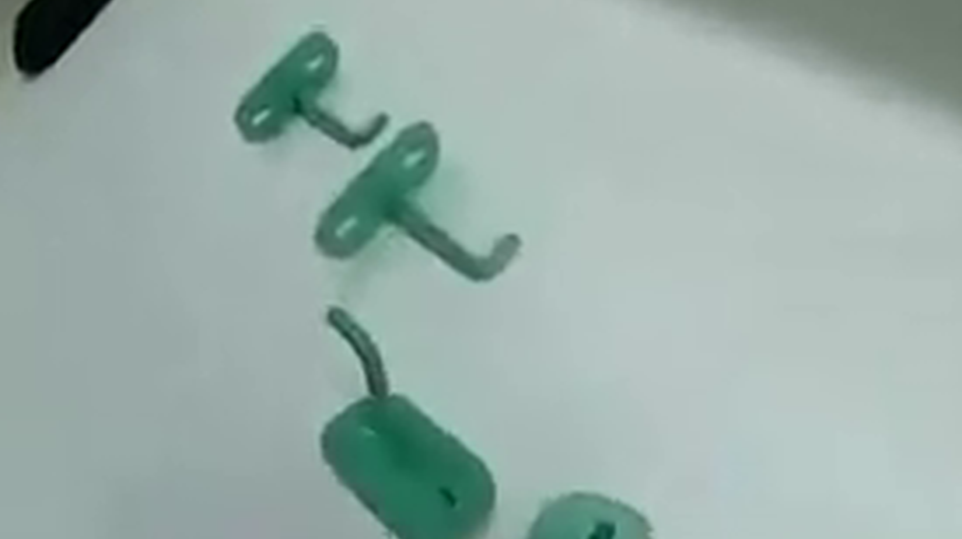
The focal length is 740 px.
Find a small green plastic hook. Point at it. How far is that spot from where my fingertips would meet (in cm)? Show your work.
Where the fingertips would meet: at (632, 522), depth ≈ 12.8 cm
Small green plastic hook: at (376, 197), depth ≈ 19.5 cm
Forward = object depth − fingertip depth = 19.5 − 12.8 = 6.7 cm
Right of the fingertips ≈ -6.4 cm
Down from the fingertips ≈ -6.2 cm
Total distance = √(forward² + right² + down²) = √(6.7² + (-6.4)² + (-6.2)²) = 11.1 cm
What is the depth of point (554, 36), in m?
0.23
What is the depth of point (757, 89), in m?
0.19
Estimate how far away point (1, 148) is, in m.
0.34
